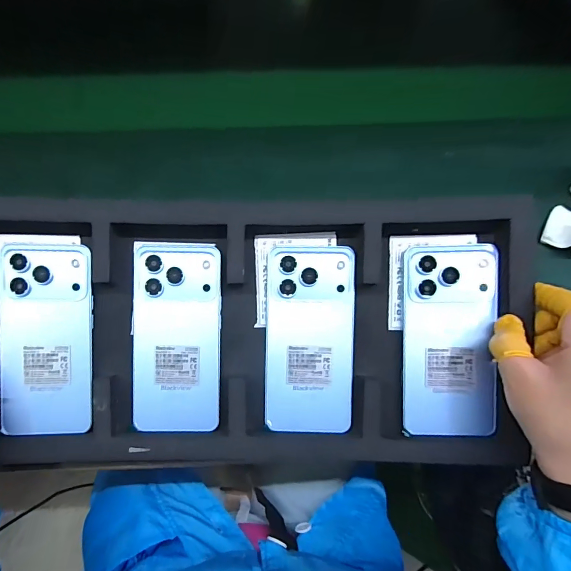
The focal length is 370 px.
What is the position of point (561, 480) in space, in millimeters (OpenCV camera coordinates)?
(186, 137, 275)

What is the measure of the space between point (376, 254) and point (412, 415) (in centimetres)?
14.2

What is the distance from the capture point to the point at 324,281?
341 mm

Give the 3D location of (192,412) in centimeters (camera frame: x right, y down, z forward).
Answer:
(-8.2, 11.2, 30.8)

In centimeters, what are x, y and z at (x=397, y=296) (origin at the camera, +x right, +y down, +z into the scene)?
(9.5, 1.3, 35.4)

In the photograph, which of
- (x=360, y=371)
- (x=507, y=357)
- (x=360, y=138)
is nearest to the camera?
(x=507, y=357)

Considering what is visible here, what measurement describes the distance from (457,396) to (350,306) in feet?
0.390

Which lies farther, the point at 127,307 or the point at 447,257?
the point at 447,257

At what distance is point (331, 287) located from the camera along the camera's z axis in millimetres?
341

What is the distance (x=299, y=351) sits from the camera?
0.331m

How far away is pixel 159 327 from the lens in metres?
0.315

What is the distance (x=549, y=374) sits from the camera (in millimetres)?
288

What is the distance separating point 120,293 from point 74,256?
5.0 centimetres

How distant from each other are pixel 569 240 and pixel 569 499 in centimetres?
28.7

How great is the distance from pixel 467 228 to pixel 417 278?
61mm

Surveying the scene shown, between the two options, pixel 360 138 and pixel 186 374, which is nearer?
pixel 186 374

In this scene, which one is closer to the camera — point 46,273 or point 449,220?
point 46,273

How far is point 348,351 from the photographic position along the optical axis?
336 millimetres

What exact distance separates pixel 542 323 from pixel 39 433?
0.426 m

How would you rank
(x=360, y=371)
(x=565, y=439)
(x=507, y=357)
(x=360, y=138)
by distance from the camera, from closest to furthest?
(x=565, y=439) → (x=507, y=357) → (x=360, y=371) → (x=360, y=138)

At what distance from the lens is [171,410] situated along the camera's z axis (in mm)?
304

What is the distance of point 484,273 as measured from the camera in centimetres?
35.0

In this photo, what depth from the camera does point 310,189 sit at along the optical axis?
475mm
